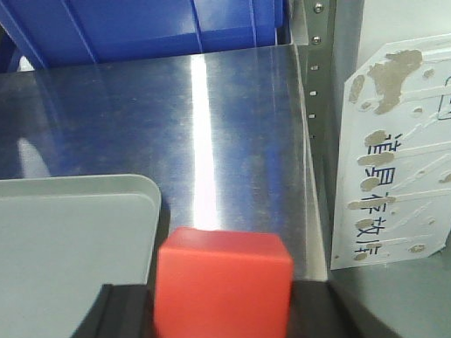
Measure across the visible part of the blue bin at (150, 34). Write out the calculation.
Physical size ≈ 31.7 cm
Edges: (9, 34), (275, 34)
Size in pixels = 275 - 9 = 266 px
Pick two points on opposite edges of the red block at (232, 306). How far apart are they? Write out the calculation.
Physical size ≈ 3.2 cm
Edges: (155, 301), (288, 311)
Size in pixels = sqrt((288 - 155)^2 + (311 - 301)^2) = 133 px
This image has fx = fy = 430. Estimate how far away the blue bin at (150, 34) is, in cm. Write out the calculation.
Distance from the camera = focal length * physical size / size in pixels = 430 * 31.7 / 266 = 51.2 cm
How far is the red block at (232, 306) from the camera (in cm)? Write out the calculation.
Distance from the camera = focal length * physical size / size in pixels = 430 * 3.2 / 133 = 10.3 cm
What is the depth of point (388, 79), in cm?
75.2
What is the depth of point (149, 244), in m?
0.328
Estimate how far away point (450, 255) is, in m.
1.152
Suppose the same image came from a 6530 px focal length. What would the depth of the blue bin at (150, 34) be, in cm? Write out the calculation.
Distance from the camera = focal length * physical size / size in pixels = 6530 * 31.7 / 266 = 778.2 cm
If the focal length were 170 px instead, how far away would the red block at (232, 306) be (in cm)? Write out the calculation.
Distance from the camera = focal length * physical size / size in pixels = 170 * 3.2 / 133 = 4.1 cm
